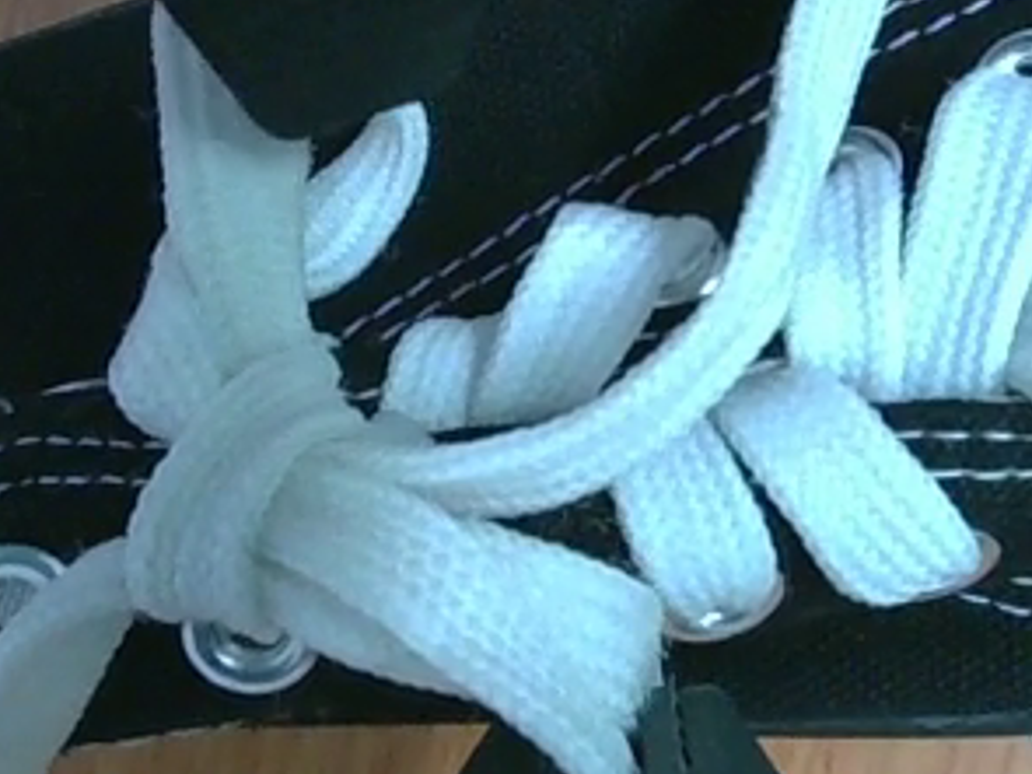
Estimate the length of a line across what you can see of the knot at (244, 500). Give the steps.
Physical span ≈ 1.9 cm
Opposite edges: (170, 617), (335, 361)
Apparent span = √((335 − 170)² + (617 − 361)²) = 305 px
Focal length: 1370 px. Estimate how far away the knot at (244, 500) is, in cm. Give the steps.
Depth = focal length × physical span ÷ apparent span = 1370 × 1.9 ÷ 305 = 8.5 cm
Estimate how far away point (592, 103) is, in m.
0.123
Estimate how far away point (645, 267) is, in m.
0.100
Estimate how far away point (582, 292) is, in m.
0.100
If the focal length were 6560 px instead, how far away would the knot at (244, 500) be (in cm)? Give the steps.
Depth = focal length × physical span ÷ apparent span = 6560 × 1.9 ÷ 305 = 40.9 cm
